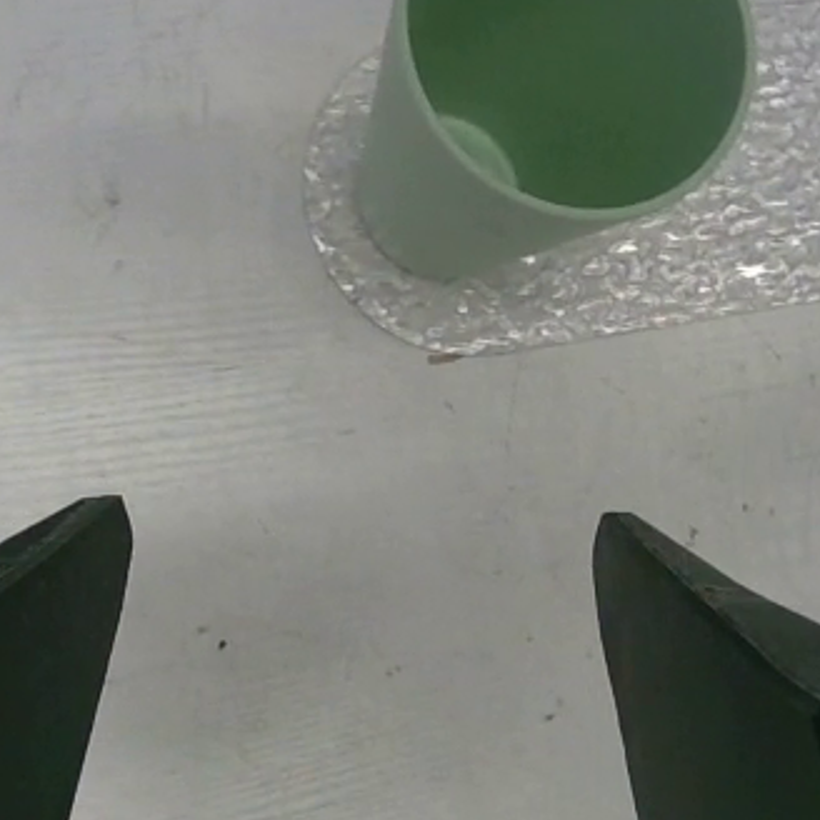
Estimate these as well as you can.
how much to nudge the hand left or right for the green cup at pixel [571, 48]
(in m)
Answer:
0.055 m right.
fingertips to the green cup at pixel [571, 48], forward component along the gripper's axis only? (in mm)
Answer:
184 mm.
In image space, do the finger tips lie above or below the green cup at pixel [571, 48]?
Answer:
Below.
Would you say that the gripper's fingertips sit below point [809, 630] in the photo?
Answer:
No.
